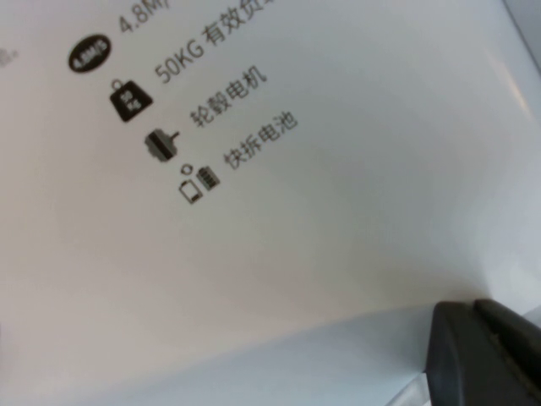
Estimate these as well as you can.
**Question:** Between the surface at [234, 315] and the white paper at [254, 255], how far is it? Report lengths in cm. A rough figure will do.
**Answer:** 2 cm.

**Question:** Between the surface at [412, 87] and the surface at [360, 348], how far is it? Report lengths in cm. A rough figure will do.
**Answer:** 8 cm.

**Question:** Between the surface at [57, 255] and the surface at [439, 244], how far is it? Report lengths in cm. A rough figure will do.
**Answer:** 11 cm.

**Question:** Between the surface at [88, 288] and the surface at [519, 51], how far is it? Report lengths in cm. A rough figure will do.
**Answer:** 14 cm.

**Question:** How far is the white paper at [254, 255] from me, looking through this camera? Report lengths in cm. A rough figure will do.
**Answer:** 14 cm.

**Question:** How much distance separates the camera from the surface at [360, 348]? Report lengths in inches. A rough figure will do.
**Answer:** 6 in.

